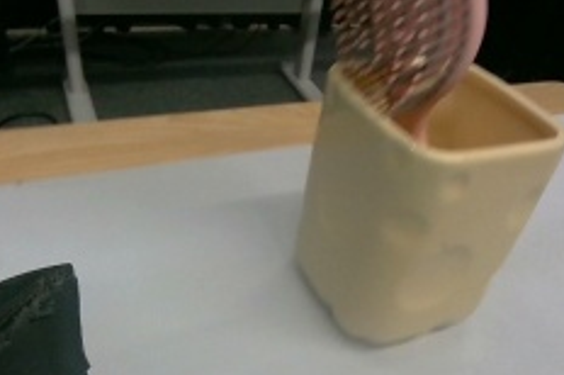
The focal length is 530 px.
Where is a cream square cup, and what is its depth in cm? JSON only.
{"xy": [419, 210], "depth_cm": 19.8}
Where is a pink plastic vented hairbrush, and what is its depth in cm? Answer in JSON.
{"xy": [407, 18], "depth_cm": 19.0}
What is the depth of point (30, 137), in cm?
38.5
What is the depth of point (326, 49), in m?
2.14
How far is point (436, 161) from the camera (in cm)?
18.4
